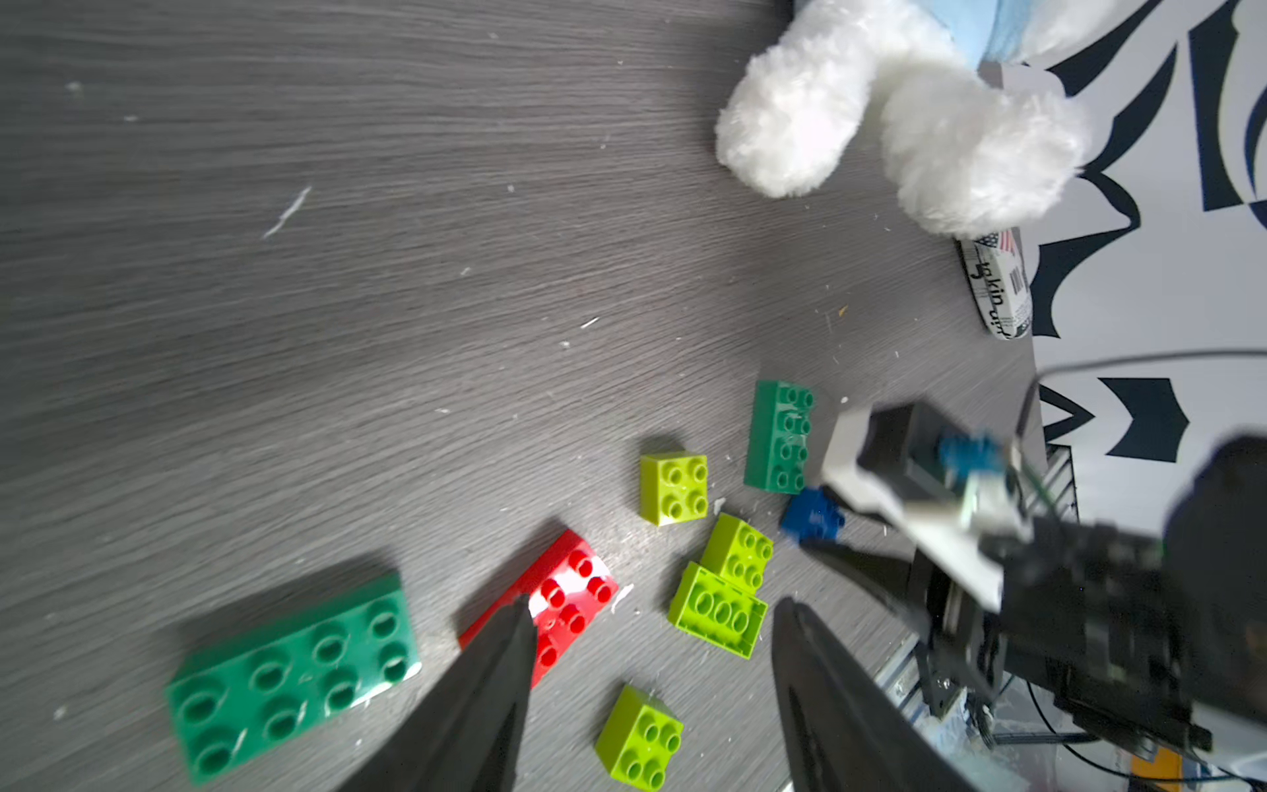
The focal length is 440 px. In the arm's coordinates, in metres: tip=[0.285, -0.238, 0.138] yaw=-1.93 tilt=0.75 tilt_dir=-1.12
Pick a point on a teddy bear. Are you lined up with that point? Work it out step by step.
Teddy bear: pixel (983, 152)
Going straight down, the gripper lands at: (497, 515)
Offset right in the picture: about 0.188 m
Offset up in the picture: about 0.154 m
Picture right, in the arm's axes = (cos(yaw), sin(yaw)) = (cos(-1.93), sin(-1.93)) = (-0.352, -0.936)
Picture up, in the arm's axes = (-sin(yaw), cos(yaw)) = (0.936, -0.352)
Move = offset right * picture right + offset up * picture up = 0.188 * (-0.352, -0.936) + 0.154 * (0.936, -0.352) = (0.078, -0.230) m
Target = tip + move = (0.285, -0.238) + (0.078, -0.230) = (0.363, -0.468) m
Distance to move = sqrt(0.078^2 + (-0.230)^2) = 0.243 m
Lined up (within 0.02 m)? 0.243 >= 0.02, so no
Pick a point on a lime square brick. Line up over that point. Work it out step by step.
Lime square brick: pixel (640, 740)
Going straight down, the gripper lands at: (497, 515)
Offset right in the picture: about 0.067 m
Offset up in the picture: about -0.110 m
Picture right, in the arm's axes = (cos(yaw), sin(yaw)) = (cos(-1.93), sin(-1.93)) = (-0.352, -0.936)
Picture up, in the arm's axes = (-sin(yaw), cos(yaw)) = (0.936, -0.352)
Move = offset right * picture right + offset up * picture up = 0.067 * (-0.352, -0.936) + (-0.110) * (0.936, -0.352) = (-0.127, -0.024) m
Target = tip + move = (0.285, -0.238) + (-0.127, -0.024) = (0.158, -0.262) m
Distance to move = sqrt((-0.127)^2 + (-0.024)^2) = 0.129 m
Lined up already (within 0.02 m)? 0.129 >= 0.02, so no
